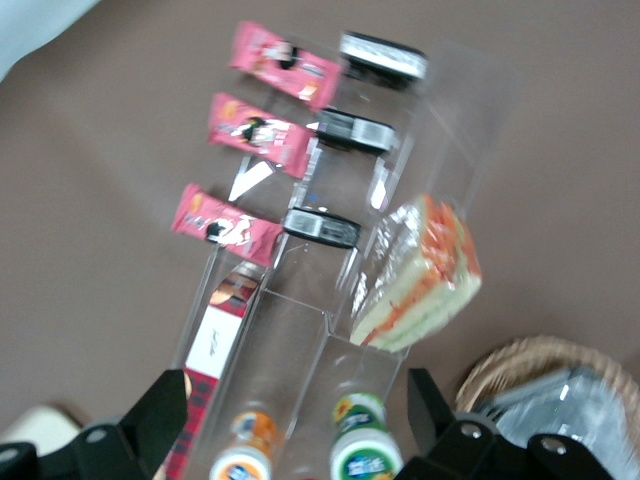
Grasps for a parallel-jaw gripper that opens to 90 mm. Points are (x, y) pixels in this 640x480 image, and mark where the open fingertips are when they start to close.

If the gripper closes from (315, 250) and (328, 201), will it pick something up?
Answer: Yes

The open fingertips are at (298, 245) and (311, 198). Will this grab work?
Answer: Yes

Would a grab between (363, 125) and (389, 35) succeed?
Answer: No

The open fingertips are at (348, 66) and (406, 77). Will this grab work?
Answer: No

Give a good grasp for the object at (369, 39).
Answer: [[348, 89], [414, 43]]

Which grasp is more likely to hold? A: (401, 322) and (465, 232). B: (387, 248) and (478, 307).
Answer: B

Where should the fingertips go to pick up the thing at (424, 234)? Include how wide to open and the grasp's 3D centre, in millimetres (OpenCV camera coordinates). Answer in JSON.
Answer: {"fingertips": [[375, 265], [475, 317]], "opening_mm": 87, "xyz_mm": [76, 38, 289]}

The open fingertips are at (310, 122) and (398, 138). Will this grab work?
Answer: Yes

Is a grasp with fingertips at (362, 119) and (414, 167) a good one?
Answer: No

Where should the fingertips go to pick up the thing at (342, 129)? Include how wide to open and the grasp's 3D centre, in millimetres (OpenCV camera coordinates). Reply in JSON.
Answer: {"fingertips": [[345, 162], [359, 110]], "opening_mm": 53, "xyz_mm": [28, -104, 385]}

